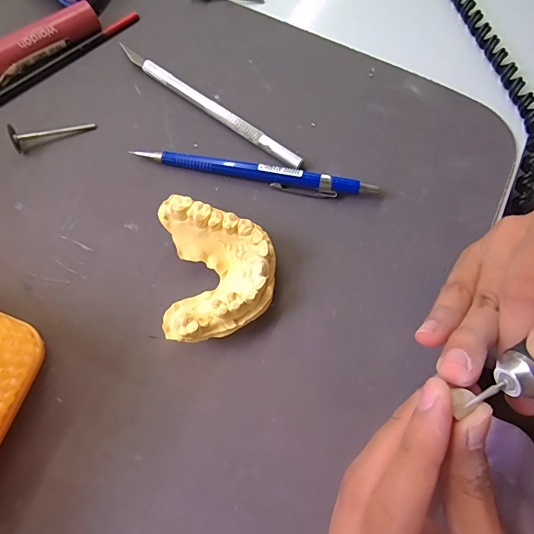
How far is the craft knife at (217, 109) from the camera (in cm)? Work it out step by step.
Edge pixels: (124, 52), (302, 167)
Physical span across the view ≈ 12.7 cm
Span in the image = √((302 - 124)² + (167 - 52)²) = 212 px
Focal length ≈ 390 px
Depth = focal length × physical span / span in the image = 390 × 12.7 / 212 = 23.4 cm
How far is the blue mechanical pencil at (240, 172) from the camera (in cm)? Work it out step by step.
Edge pixels: (130, 150), (379, 195)
Physical span across the view ≈ 14.2 cm
Span in the image = √((379 - 130)² + (195 - 150)²) = 253 px
Depth = focal length × physical span / span in the image = 390 × 14.2 / 253 = 21.9 cm
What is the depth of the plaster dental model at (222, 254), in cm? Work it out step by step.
Edge pixels: (187, 196), (187, 343)
Physical span across the view ≈ 7.3 cm
Span in the image = 343 - 196 = 147 px
Depth = focal length × physical span / span in the image = 390 × 7.3 / 147 = 19.4 cm
